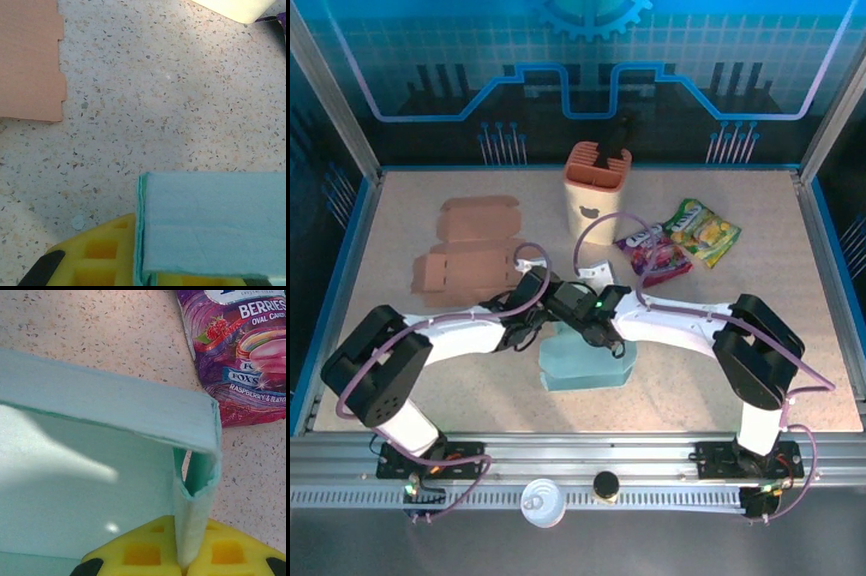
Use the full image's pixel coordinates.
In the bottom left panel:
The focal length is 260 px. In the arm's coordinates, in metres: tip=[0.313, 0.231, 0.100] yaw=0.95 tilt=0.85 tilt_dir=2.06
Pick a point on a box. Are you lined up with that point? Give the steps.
Box: pixel (69, 492)
Going straight down, the gripper lands at: (150, 526)
Gap right in the image ≈ -0.037 m
Gap up in the image ≈ 0.015 m
Image right, in the arm's axes = (cos(yaw), sin(yaw)) = (cos(0.95), sin(0.95)) = (0.582, 0.813)
Image up, in the arm's axes = (-sin(yaw), cos(yaw)) = (-0.813, 0.582)
Move = gap right · image right + gap up · image up = -0.037 · (0.582, 0.813) + 0.015 · (-0.813, 0.582) = (-0.034, -0.021) m
New position = tip + move = (0.313, 0.231) + (-0.034, -0.021) = (0.279, 0.210) m
Length of the move = √((-0.034)² + (-0.021)²) = 0.040 m
Lined up (within 0.02 m)? 0.040 ≥ 0.02, so no
